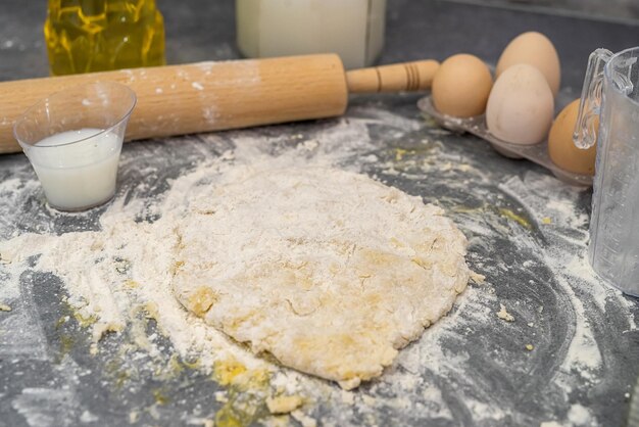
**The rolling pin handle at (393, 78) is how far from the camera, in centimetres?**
About 88.4 centimetres.

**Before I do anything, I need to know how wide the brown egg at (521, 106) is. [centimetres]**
About 4.7 centimetres.

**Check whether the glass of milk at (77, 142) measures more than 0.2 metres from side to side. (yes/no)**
No.

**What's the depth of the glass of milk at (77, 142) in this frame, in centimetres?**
About 73.7 centimetres.

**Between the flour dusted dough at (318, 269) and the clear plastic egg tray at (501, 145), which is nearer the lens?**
The flour dusted dough.

